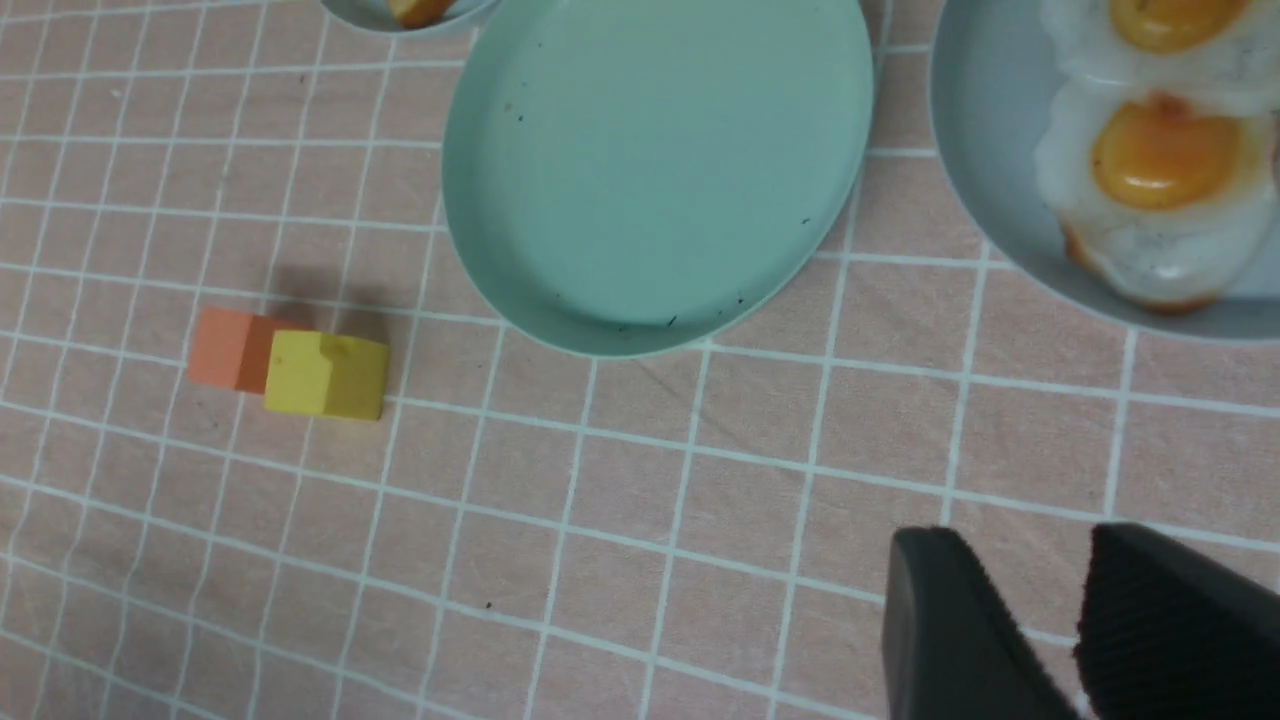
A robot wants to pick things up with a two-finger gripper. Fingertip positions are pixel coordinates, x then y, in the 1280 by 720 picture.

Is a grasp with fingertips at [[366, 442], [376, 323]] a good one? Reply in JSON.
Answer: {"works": true}

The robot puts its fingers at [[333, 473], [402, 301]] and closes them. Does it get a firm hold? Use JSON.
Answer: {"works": true}

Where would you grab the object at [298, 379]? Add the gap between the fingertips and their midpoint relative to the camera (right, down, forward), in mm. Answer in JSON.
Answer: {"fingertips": [[333, 452], [355, 313]], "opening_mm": 64, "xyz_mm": [-143, 3, 412]}

